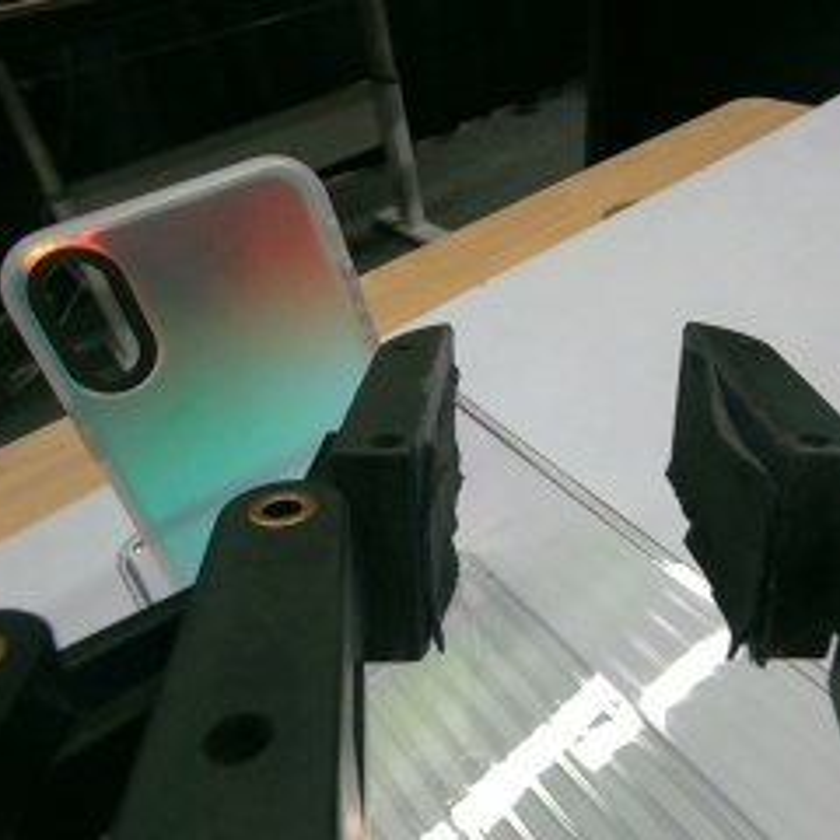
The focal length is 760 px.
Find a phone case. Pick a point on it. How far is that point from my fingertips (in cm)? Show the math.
Where the fingertips would meet: pixel (586, 463), depth ≈ 11.2 cm
Phone case: pixel (187, 299), depth ≈ 17.2 cm
Forward = object depth - fingertip depth = 17.2 - 11.2 = 6.0 cm
Right of the fingertips ≈ -8.5 cm
Down from the fingertips ≈ -3.4 cm
Distance = sqrt(forward^2 + right^2 + down^2) = sqrt(6.0^2 + (-8.5)^2 + (-3.4)^2) = 10.9 cm
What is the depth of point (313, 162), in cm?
176.3
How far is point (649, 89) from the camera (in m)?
1.431
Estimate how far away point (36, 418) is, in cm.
151.4
